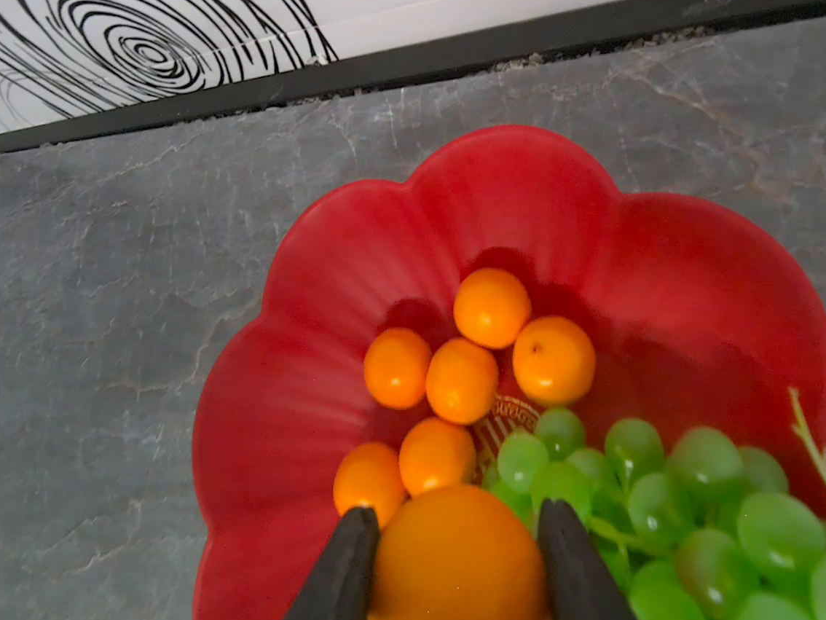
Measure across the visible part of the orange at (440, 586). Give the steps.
Actual size: about 2.6 cm
Edge pixels: (375, 586), (545, 586)
Size in the image = 545 - 375 = 170 px
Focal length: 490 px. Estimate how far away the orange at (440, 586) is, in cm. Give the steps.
Distance from the camera = focal length * actual size / size in the image = 490 * 2.6 / 170 = 7.5 cm
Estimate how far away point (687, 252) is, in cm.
16.4
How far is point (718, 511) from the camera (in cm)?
13.4
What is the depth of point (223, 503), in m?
0.213
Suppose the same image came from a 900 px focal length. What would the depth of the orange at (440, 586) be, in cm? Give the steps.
Distance from the camera = focal length * actual size / size in the image = 900 * 2.6 / 170 = 13.8 cm
